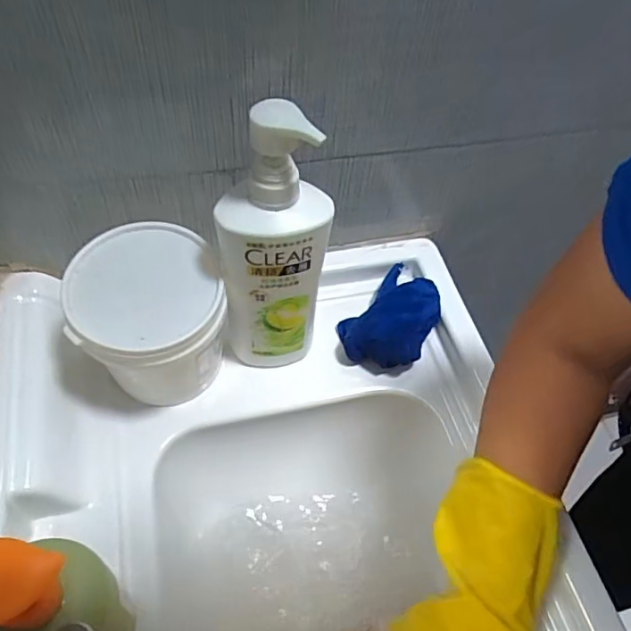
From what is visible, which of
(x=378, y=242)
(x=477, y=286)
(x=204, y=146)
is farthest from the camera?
(x=477, y=286)

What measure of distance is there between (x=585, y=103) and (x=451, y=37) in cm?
17.4

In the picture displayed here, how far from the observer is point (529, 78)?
0.498 metres

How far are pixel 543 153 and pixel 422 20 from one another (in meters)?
0.212

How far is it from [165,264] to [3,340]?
16.0cm

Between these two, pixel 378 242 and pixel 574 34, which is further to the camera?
pixel 378 242

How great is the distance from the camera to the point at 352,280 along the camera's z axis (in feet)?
1.927

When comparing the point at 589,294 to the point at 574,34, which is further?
the point at 574,34

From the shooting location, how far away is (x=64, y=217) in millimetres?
469

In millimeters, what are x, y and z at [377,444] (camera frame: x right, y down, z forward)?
(66, 138, 552)

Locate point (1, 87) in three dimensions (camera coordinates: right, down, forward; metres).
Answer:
(-0.218, -0.156, 0.376)

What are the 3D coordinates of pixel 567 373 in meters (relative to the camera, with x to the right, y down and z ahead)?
(0.164, 0.039, 0.346)

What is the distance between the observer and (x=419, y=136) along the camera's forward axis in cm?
50.8

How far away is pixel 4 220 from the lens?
0.457 meters

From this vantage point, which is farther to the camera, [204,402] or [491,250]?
[491,250]

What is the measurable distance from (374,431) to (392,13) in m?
0.372

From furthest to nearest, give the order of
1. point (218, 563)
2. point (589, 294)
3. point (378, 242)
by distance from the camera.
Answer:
1. point (378, 242)
2. point (218, 563)
3. point (589, 294)

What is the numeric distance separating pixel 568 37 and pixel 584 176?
0.548 feet

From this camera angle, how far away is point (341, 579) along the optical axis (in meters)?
0.500

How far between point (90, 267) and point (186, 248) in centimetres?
7.9

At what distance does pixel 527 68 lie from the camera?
0.490m

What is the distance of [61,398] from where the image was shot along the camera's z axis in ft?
1.484

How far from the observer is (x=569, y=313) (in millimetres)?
339
